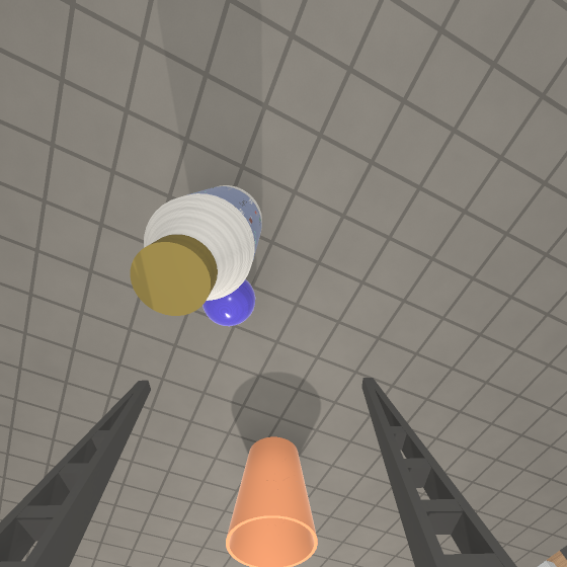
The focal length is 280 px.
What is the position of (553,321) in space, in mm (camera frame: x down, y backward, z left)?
(36, -270, -256)

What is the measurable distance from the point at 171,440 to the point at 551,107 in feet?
1.491

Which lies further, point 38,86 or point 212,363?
point 212,363

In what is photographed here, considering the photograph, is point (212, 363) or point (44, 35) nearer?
point (44, 35)

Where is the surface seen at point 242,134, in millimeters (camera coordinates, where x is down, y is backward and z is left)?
(-109, -207, 30)

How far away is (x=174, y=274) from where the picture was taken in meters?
0.107

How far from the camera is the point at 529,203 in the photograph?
0.749ft

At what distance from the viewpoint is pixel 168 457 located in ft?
1.084

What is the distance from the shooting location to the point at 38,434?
0.315 metres

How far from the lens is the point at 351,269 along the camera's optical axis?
9.74 inches

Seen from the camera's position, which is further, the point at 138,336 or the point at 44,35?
the point at 138,336

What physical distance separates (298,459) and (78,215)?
0.317 metres

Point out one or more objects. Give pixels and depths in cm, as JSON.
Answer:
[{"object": "bottle", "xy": [188, 263], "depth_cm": 10.5}, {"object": "ball", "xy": [232, 306], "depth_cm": 21.3}, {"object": "cup", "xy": [274, 498], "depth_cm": 25.1}]

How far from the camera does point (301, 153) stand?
0.697 feet

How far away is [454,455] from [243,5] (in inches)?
18.41

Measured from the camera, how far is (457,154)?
0.214m

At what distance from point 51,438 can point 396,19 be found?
0.496m

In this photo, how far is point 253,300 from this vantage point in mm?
227
